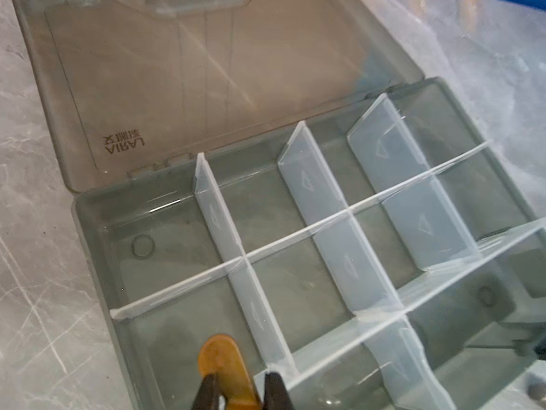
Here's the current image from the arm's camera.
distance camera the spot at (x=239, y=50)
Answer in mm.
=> 293 millimetres.
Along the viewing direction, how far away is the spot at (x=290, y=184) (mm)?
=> 253 millimetres.
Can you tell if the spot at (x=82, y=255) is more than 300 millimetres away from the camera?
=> No.
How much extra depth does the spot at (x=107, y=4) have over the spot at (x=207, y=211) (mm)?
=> 50 millimetres.
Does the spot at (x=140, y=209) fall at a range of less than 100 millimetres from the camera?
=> No.
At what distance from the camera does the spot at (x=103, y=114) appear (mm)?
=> 232 millimetres.
